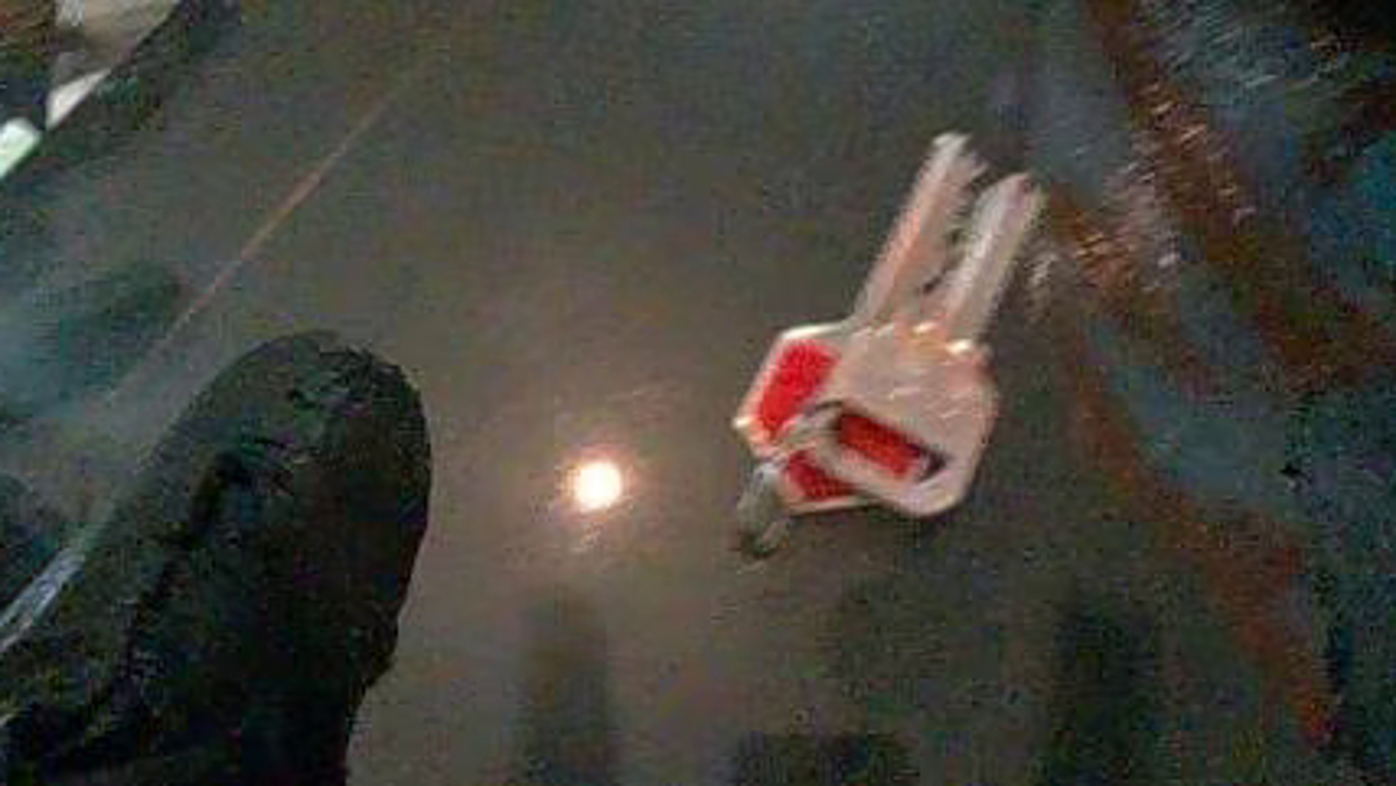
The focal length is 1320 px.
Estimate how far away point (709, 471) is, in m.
0.177
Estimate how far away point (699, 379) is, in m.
0.184
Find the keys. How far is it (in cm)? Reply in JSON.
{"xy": [869, 386], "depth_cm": 15.2}
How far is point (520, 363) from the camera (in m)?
0.188
